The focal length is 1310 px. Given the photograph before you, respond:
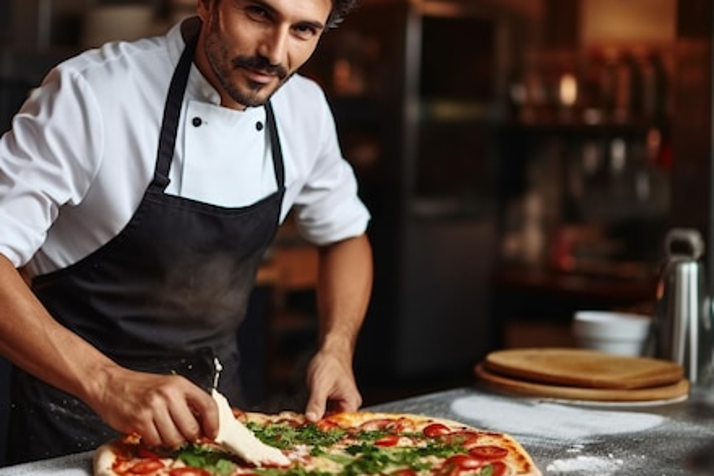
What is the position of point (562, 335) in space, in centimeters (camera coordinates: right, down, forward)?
(109, 52, 700)

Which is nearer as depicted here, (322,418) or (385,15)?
(322,418)

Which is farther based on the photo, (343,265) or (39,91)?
(343,265)

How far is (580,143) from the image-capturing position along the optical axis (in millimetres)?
7780

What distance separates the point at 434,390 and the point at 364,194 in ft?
3.81

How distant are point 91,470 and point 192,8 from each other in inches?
164

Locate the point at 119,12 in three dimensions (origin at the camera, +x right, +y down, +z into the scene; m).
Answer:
(-1.06, -1.00, 5.80)

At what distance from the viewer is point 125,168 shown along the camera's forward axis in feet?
8.65

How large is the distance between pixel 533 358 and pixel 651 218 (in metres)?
4.45

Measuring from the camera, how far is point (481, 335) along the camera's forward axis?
307 inches

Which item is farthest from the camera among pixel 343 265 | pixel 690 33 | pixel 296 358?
pixel 296 358

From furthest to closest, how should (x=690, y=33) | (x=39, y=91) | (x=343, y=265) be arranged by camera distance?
(x=690, y=33) → (x=343, y=265) → (x=39, y=91)

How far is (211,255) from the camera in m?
2.80

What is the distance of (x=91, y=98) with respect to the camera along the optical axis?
8.38 ft

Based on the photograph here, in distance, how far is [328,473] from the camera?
2.10 metres

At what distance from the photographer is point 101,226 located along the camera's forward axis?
8.71ft

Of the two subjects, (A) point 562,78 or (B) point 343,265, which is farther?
(A) point 562,78

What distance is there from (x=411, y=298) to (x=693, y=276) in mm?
4214

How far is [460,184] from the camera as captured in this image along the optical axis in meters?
7.72

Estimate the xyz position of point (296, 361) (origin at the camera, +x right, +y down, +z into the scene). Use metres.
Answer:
(-0.31, 0.63, 6.72)

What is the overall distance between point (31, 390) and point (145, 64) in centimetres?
72

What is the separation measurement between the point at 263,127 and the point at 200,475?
105cm

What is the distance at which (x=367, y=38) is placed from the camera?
24.5ft
